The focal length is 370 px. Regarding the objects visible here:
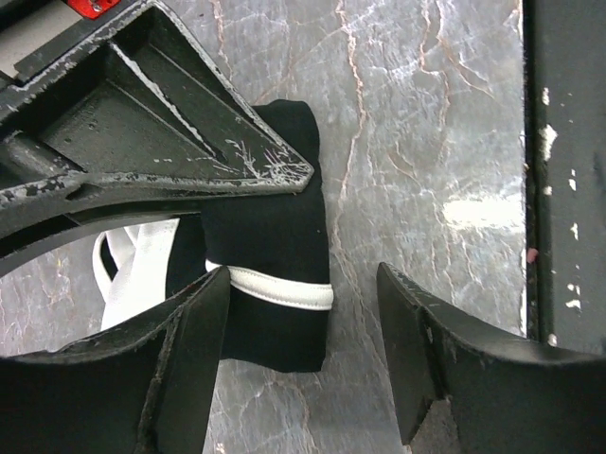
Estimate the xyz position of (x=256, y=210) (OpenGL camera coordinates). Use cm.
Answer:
(-1.9, 0.7, -13.7)

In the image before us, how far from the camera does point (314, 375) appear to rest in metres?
0.159

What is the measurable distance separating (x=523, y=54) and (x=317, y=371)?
152 millimetres

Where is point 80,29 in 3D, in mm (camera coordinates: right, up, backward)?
(-65, 56, -104)

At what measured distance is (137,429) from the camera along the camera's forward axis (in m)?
0.069

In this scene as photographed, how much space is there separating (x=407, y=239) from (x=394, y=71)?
75mm

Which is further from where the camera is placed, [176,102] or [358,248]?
[358,248]

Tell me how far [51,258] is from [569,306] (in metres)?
0.271

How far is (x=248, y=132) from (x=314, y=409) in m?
0.116

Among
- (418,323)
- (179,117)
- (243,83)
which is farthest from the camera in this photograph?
(243,83)

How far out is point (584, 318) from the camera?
126 mm

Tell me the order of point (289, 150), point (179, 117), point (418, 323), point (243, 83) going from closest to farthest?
point (418, 323) < point (179, 117) < point (289, 150) < point (243, 83)

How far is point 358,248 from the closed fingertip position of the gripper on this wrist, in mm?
27

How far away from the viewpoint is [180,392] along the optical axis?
90 mm

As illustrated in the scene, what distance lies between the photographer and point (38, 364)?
0.043 m

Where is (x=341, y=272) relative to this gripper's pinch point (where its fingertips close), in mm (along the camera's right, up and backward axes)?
(16, -1, -11)

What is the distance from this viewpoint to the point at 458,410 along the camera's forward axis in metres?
0.069

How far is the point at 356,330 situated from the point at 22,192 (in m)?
0.122

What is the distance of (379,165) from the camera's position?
0.526 feet

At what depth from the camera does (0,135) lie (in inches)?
3.51

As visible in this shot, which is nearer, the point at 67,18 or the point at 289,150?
the point at 67,18

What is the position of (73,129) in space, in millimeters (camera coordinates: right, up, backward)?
(-67, 28, -104)

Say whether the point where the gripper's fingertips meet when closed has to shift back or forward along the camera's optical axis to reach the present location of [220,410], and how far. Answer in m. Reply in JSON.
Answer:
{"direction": "forward", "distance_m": 0.023}

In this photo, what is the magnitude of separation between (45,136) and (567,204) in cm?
16.8

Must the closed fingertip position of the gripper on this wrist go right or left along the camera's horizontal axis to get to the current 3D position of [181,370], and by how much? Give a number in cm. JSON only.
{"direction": "left", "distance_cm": 2.9}

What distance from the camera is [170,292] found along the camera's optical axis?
16.0 cm
